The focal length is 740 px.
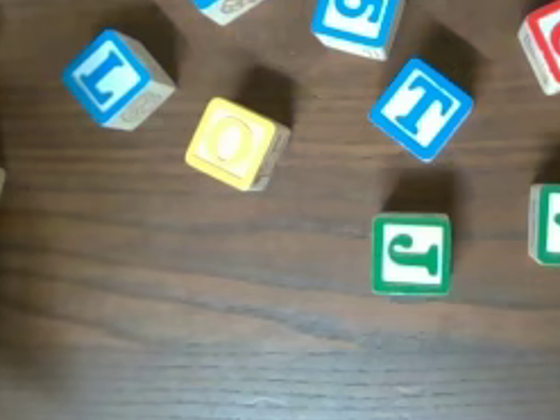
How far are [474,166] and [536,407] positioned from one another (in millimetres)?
104

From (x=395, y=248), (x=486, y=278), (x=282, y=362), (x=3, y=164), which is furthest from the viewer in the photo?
(x=3, y=164)

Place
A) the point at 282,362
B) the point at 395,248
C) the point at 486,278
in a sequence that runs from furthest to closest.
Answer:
the point at 282,362
the point at 486,278
the point at 395,248

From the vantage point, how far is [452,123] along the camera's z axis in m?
0.279

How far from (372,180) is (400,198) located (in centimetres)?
1.4

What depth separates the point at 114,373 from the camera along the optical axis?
34.5 centimetres

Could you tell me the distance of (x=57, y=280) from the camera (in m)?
0.349

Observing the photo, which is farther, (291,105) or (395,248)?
(291,105)

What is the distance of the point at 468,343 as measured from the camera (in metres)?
0.310

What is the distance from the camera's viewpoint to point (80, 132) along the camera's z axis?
344 millimetres

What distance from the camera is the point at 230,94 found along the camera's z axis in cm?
32.8

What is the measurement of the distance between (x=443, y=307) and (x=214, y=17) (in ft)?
0.517

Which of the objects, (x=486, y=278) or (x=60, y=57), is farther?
(x=60, y=57)

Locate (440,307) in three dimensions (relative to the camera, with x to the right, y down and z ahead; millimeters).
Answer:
(69, 41, 312)

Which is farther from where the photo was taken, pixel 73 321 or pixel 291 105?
pixel 73 321

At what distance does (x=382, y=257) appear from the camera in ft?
0.941

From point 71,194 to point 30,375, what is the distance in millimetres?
87

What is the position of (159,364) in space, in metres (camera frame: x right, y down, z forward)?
(-0.054, 0.069, 0.340)

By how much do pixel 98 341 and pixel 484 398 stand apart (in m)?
0.174

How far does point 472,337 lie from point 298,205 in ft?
0.306

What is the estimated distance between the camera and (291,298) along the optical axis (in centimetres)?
32.6

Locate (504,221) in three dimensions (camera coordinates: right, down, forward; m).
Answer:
(0.095, 0.005, 0.305)

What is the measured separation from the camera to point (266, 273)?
0.328m
